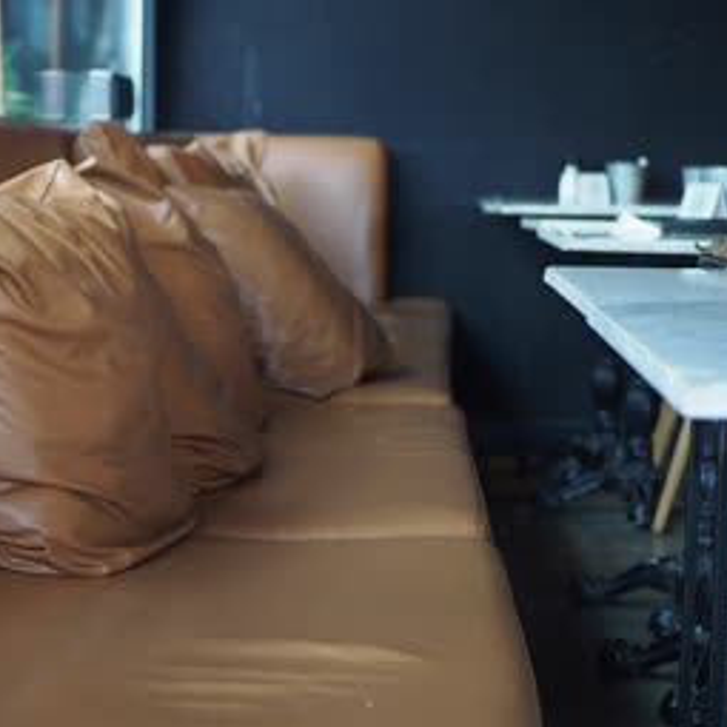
Which is at a greater distance from the camera, the couch seat cushion @ (354, 477) or the tan leather pillow @ (27, 380)?
The couch seat cushion.

Looking at this photo, what's the depth of the chair leg @ (674, 477)?
14.3 ft.

How far apart, point to point, are the tan leather pillow @ (27, 380) and the couch seat cushion @ (354, 477)?
2.2 ft.

